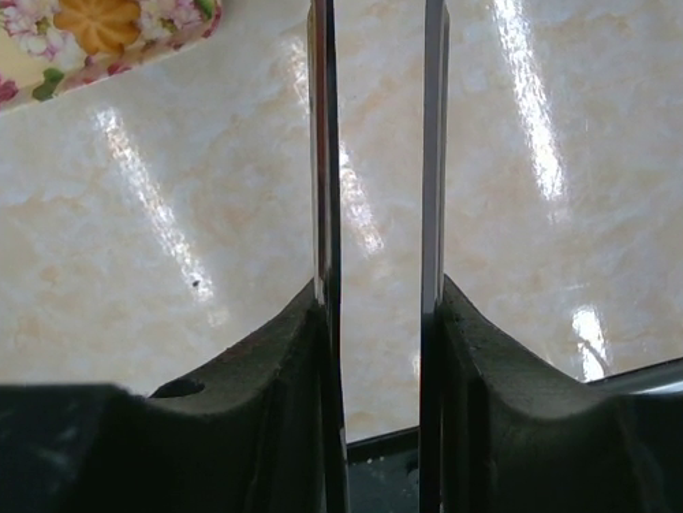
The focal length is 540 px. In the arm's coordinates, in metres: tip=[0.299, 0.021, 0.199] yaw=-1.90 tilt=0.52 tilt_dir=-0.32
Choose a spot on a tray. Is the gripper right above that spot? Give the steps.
Tray: at (19, 60)
Going straight down, the gripper lands at: (390, 135)
Offset right in the picture ≈ -0.212 m
Offset up in the picture ≈ 0.044 m
Picture right, in the arm's axes = (cos(yaw), sin(yaw)) = (cos(-1.90), sin(-1.90)) = (-0.323, -0.946)
Picture up, in the arm's axes = (-sin(yaw), cos(yaw)) = (0.946, -0.323)
Move = offset right * picture right + offset up * picture up = -0.212 * (-0.323, -0.946) + 0.044 * (0.946, -0.323) = (0.110, 0.186) m
New position = tip + move = (0.299, 0.021) + (0.110, 0.186) = (0.409, 0.207) m
Distance to move = sqrt(0.110^2 + 0.186^2) = 0.216 m
Lined up (within 0.02 m)? 0.216 >= 0.02, so no
